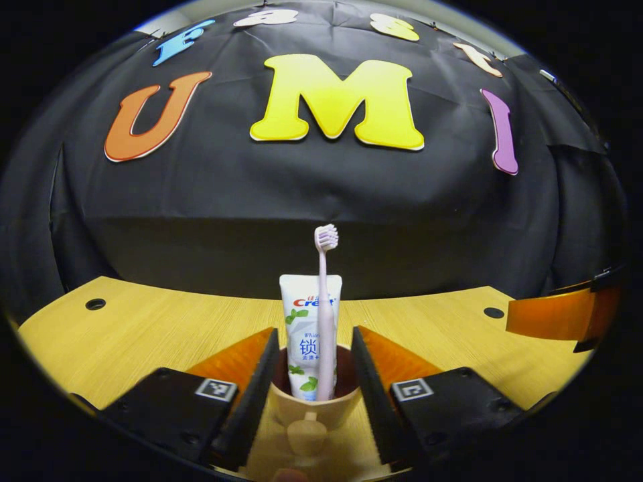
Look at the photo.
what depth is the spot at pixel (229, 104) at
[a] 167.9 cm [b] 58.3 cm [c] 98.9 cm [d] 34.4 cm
d
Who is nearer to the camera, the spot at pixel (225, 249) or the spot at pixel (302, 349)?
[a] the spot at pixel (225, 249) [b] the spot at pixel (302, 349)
b
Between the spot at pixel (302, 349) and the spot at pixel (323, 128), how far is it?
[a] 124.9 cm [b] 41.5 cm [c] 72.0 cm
b
